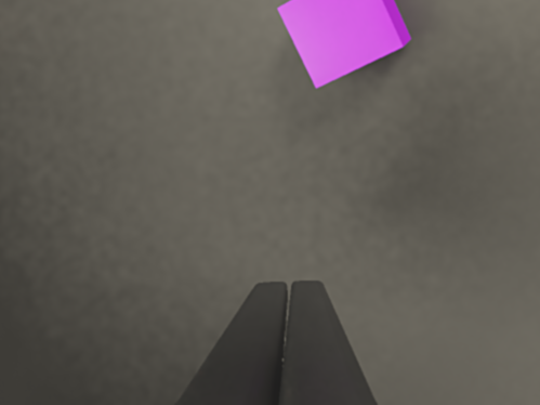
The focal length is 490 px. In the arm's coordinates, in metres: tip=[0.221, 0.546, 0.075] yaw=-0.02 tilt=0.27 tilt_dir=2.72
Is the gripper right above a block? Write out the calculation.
Block: pixel (344, 23)
Where the gripper would land: (320, 234)
Error right in the picture ≈ 0.013 m
Error up in the picture ≈ 0.055 m
Picture right, in the arm's axes = (cos(yaw), sin(yaw)) = (cos(-0.02), sin(-0.02)) = (1.000, -0.020)
Picture up, in the arm's axes = (-sin(yaw), cos(yaw)) = (0.020, 1.000)
Move = error right × picture right + error up × picture up = 0.013 × (1.000, -0.020) + 0.055 × (0.020, 1.000) = (0.014, 0.055) m
Target = tip + move = (0.221, 0.546) + (0.014, 0.055) = (0.235, 0.601) m
Distance to move = √(0.014² + 0.055²) = 0.057 m
Lined up (within 0.02 m)? 0.057 ≥ 0.02, so no
